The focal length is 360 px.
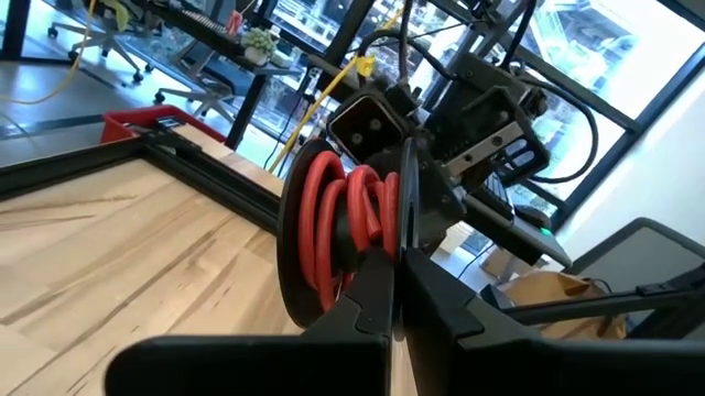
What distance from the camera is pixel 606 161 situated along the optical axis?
3.052 m

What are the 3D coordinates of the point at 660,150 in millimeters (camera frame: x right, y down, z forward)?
(2352, -398, 2725)

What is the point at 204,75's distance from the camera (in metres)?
2.594

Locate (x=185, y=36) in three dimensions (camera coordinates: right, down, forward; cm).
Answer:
(-127.7, -123.7, 265.3)

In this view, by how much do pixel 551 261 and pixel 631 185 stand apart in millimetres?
2659

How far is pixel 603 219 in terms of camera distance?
9.500ft

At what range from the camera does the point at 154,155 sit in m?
0.472

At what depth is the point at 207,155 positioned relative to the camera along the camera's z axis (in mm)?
533

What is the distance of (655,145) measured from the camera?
2.760 metres

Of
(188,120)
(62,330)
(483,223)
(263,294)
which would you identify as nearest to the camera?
(62,330)

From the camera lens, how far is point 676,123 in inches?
106.03

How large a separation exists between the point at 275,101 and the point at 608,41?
9.290ft

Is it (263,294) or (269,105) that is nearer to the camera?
(263,294)

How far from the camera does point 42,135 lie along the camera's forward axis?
1.647m

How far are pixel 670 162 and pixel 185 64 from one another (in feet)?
11.996

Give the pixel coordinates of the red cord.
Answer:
[329,224]

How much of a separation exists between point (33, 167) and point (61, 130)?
1866mm

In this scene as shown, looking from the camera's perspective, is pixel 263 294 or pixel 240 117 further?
pixel 240 117
